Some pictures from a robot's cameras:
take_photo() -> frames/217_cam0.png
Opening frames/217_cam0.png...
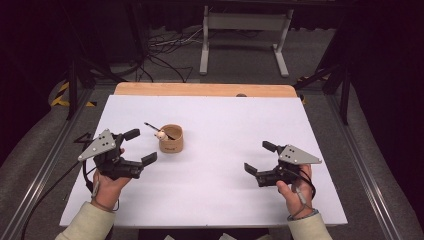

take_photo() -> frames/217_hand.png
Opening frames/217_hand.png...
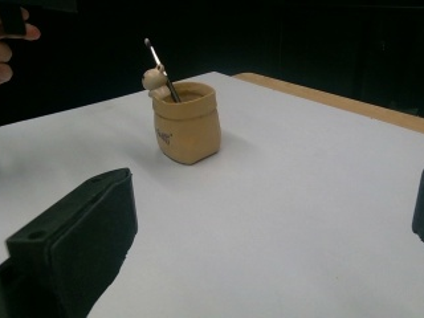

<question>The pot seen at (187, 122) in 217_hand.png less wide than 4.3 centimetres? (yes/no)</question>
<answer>No.</answer>
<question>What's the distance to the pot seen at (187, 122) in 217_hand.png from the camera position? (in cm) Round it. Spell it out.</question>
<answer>Thirty-two centimetres.</answer>
